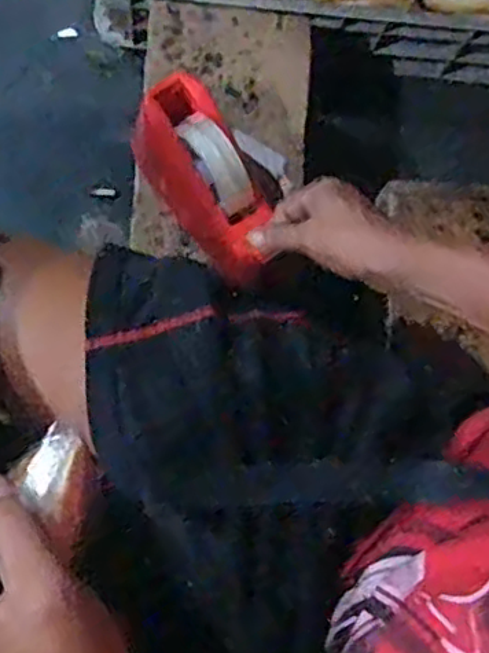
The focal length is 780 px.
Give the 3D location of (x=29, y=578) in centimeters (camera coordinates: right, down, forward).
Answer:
(-8.3, 9.6, 30.2)

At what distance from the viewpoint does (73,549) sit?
33.6 cm

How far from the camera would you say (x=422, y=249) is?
540 mm

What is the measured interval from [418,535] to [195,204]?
35.5 cm

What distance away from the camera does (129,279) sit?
542mm

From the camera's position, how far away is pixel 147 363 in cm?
50.6

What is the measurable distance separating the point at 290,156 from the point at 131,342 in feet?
1.171

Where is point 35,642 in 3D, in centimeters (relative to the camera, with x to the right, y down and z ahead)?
(-7.9, 11.8, 29.7)

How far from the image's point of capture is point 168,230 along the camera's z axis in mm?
746

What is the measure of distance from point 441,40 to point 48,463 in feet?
2.488

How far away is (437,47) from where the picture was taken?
36.12 inches

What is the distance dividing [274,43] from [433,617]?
597 millimetres

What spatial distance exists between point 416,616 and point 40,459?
19.7cm

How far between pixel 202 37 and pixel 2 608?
2.097ft

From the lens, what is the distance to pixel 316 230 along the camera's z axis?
576mm

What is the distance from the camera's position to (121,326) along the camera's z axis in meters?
0.511

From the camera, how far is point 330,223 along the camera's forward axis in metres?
0.572

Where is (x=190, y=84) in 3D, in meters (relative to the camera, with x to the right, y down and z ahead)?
(-0.049, -0.218, 0.680)
